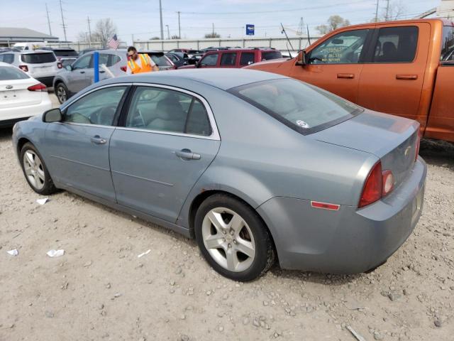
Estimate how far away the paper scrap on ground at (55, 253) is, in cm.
324.4
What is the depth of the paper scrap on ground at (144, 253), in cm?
321.5
